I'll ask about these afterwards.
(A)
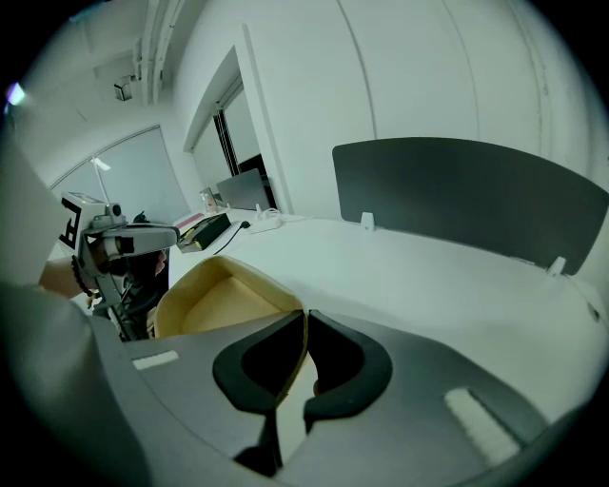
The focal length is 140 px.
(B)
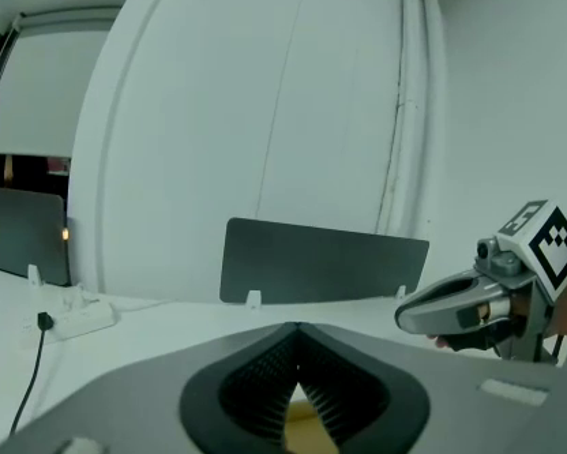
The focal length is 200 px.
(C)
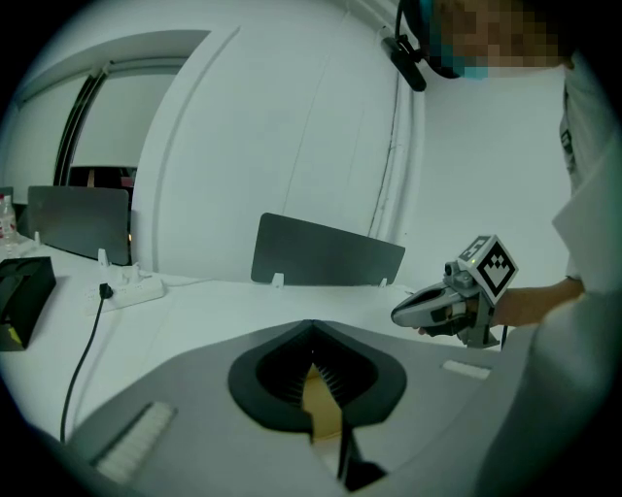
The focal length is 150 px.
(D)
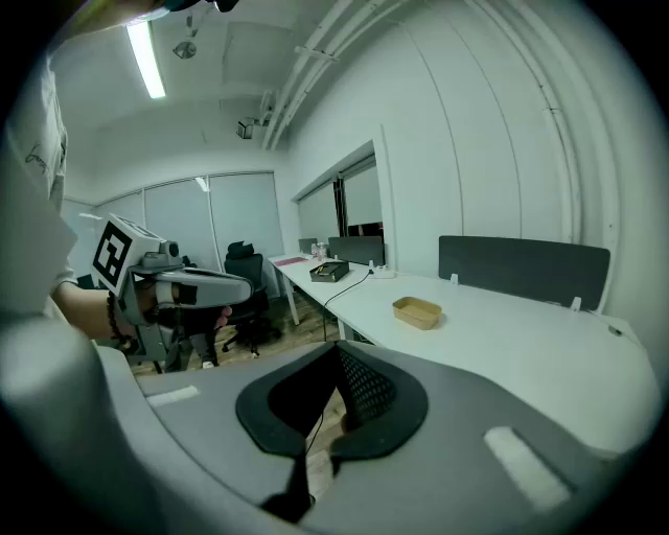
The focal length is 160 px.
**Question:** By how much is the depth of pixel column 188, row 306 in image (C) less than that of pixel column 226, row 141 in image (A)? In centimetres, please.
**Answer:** 83.8 cm

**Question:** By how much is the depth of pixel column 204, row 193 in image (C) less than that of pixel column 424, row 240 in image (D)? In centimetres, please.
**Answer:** 50.2 cm

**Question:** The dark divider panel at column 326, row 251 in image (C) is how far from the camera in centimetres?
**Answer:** About 55.6 cm

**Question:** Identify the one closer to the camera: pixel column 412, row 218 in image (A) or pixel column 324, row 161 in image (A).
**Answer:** Pixel column 412, row 218 in image (A)

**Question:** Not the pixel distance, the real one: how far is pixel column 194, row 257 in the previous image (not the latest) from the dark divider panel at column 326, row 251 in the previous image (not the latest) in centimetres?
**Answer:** About 50.0 cm

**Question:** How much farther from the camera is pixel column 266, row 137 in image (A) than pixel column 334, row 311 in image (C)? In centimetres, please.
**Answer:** 14.4 cm

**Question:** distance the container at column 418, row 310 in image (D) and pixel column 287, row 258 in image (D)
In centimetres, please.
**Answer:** About 204.1 cm

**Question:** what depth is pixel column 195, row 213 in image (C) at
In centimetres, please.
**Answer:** About 43.2 cm

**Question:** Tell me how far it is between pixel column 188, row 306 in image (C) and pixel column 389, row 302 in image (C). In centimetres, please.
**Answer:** About 74.0 cm

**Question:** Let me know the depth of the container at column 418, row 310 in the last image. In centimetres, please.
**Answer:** About 55.4 cm

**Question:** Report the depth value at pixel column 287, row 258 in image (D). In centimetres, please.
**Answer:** About 229.8 cm

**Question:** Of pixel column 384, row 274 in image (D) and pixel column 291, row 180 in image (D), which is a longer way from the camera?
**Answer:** Pixel column 291, row 180 in image (D)

